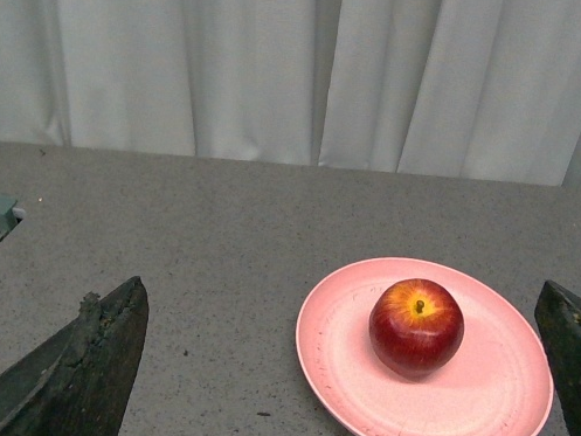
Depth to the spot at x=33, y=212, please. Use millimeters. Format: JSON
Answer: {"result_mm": 609}
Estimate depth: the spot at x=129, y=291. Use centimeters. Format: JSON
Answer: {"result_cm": 9.1}
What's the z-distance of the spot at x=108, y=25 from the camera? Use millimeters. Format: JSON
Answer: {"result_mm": 651}
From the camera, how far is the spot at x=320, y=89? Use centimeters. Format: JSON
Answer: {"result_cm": 69.2}
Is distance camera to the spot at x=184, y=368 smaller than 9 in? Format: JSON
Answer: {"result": false}
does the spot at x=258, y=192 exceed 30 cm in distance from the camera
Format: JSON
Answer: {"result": true}
